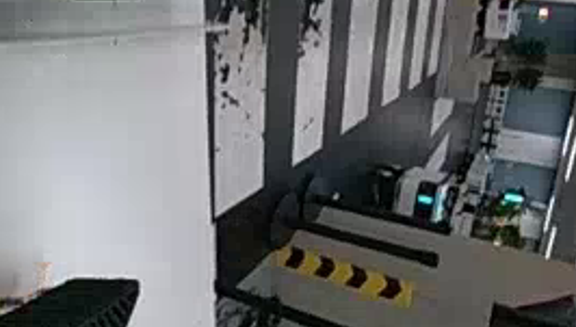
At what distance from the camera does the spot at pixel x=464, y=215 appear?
approx. 9.206 metres
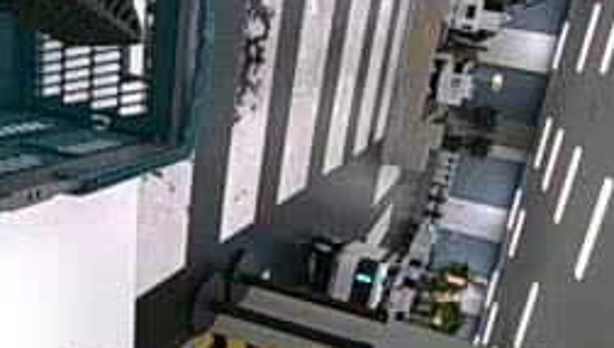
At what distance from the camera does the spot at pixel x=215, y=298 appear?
approx. 2.709 metres
